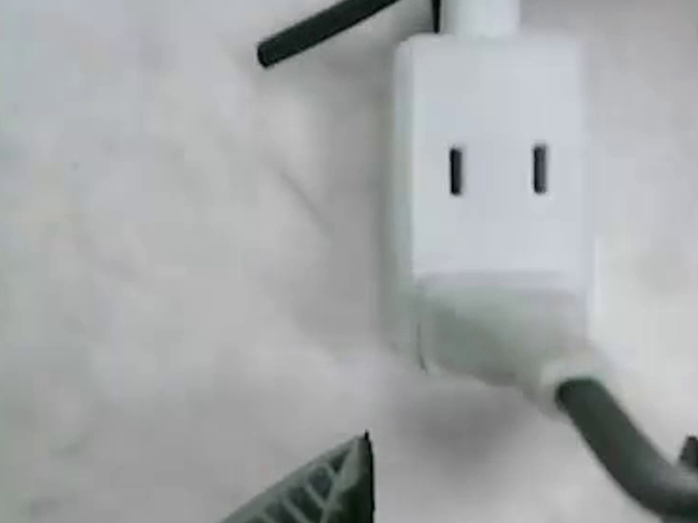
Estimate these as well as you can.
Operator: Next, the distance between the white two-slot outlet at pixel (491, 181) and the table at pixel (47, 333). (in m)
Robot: 0.087 meters.
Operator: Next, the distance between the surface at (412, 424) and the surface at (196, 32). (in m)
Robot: 0.077 meters.
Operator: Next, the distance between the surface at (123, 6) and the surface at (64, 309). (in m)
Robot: 0.054 meters.
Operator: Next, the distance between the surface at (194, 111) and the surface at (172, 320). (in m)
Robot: 0.037 meters.
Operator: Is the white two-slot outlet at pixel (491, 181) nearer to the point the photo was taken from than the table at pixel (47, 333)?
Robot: Yes.
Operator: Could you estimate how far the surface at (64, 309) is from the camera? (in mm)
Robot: 160 millimeters.
